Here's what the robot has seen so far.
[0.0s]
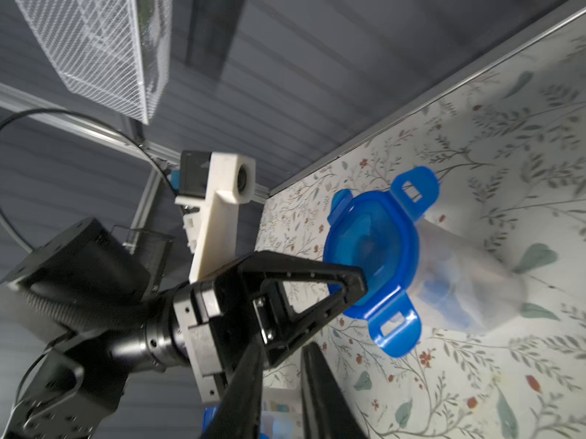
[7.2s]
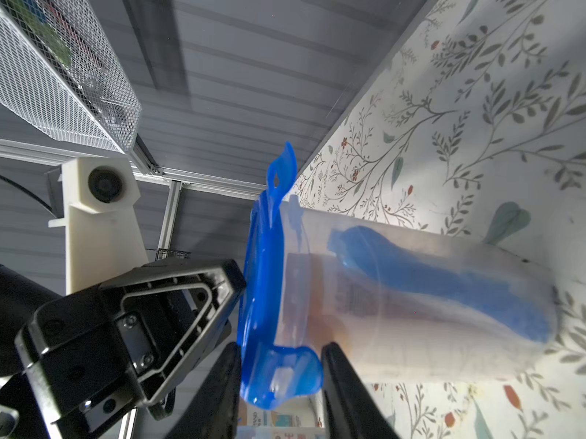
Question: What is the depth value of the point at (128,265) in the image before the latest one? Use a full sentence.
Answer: The z-distance from the camera to the point at (128,265) in the image before the latest one is 169mm.

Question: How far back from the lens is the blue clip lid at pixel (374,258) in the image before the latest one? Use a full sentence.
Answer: Along the camera's viewing axis, the blue clip lid at pixel (374,258) in the image before the latest one is 165mm out.

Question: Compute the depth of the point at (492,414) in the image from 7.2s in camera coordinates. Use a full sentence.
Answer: Seen from the camera, the point at (492,414) in the image from 7.2s lies at a depth of 148mm.

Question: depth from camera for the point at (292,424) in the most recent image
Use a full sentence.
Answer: The point at (292,424) in the most recent image sits 354mm from the camera.

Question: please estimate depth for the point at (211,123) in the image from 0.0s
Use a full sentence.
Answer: The camera is separated from the point at (211,123) in the image from 0.0s by 594mm.

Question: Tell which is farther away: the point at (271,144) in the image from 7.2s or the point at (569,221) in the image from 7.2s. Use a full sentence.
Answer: Comparing the point at (569,221) in the image from 7.2s and the point at (271,144) in the image from 7.2s, the more distant object is the point at (271,144) in the image from 7.2s.

